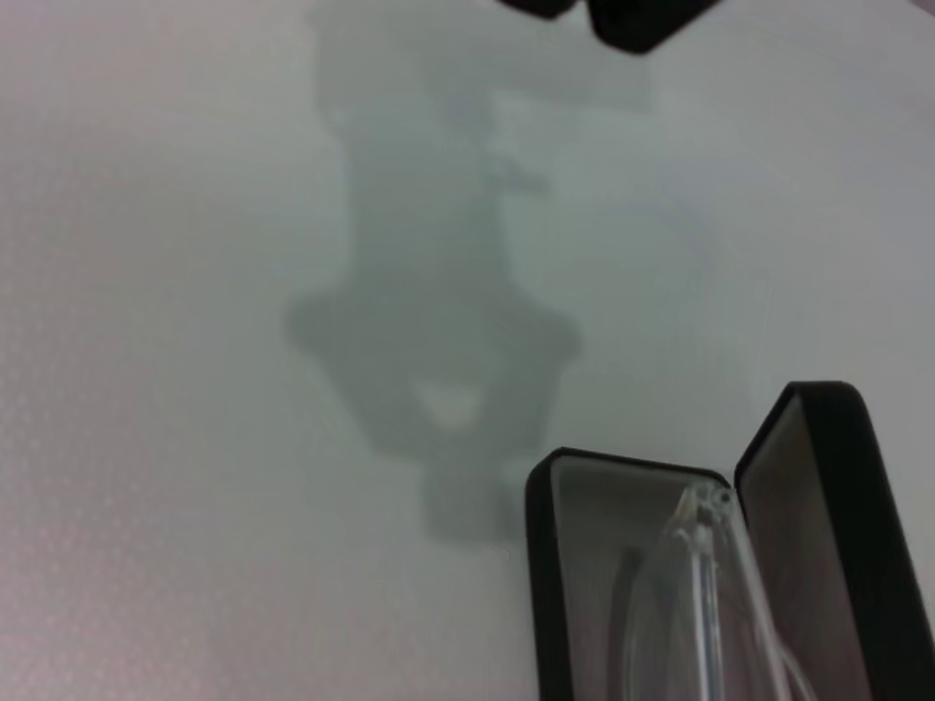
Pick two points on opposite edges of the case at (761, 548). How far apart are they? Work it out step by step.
Real size ≈ 9.1 cm
Edges: (531, 568), (903, 537)
Size in the image = √((903 - 531)² + (568 - 537)²) = 373 px
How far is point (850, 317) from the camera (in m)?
0.359
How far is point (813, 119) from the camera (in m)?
0.422
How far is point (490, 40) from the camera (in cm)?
34.7
